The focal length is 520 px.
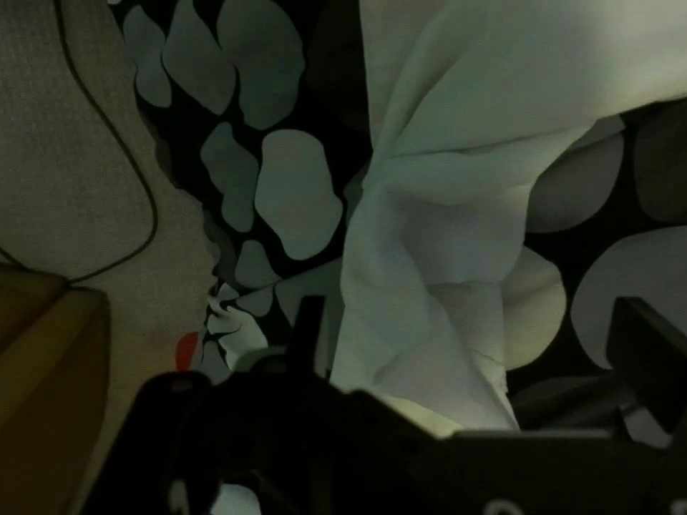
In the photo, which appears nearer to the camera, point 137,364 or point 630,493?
point 630,493

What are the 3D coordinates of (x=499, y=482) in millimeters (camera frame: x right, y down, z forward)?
(23, 33, 76)

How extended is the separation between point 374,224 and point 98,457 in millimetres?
1444

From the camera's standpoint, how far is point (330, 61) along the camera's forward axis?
0.955ft

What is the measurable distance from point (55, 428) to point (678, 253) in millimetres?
1134

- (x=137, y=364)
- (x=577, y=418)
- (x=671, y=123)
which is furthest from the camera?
(x=137, y=364)

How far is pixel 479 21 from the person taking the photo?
0.24 metres

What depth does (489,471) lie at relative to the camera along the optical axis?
0.08 metres

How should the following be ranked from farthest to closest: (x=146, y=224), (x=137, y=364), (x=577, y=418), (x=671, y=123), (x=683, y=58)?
1. (x=137, y=364)
2. (x=146, y=224)
3. (x=577, y=418)
4. (x=671, y=123)
5. (x=683, y=58)

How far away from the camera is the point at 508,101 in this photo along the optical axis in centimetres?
24.0

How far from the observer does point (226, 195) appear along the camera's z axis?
42.1cm

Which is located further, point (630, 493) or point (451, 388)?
point (451, 388)

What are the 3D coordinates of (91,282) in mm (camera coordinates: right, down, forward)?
(-564, 57, 1205)

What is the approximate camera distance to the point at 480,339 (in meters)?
0.30

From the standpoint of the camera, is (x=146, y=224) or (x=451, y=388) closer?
(x=451, y=388)

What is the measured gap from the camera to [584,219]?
0.29 meters

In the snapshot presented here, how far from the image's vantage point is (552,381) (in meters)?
0.33

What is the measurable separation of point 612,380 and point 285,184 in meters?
0.24

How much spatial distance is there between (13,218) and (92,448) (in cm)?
60.4

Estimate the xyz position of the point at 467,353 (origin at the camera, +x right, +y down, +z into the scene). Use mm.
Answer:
(68, 52, 283)

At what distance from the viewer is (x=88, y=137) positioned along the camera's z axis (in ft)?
3.50

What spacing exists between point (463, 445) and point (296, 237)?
271 millimetres

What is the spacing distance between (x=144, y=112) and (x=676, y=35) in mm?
414
